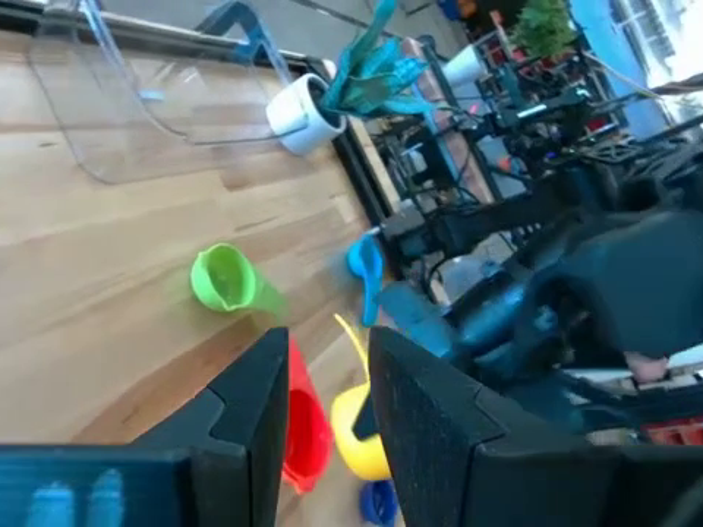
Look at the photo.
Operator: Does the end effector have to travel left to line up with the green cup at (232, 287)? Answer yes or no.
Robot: yes
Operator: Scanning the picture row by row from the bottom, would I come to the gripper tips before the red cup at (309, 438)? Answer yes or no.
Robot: no
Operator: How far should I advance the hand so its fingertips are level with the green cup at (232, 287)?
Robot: approximately 14.0 inches
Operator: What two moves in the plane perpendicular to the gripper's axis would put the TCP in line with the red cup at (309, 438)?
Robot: 0.2 inches right; 9.7 inches down
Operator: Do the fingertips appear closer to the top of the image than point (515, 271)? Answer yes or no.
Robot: no
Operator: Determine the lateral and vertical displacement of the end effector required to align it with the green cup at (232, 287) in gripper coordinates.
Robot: 2.8 inches left; 5.1 inches down
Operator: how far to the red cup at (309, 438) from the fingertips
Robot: approximately 14.2 inches
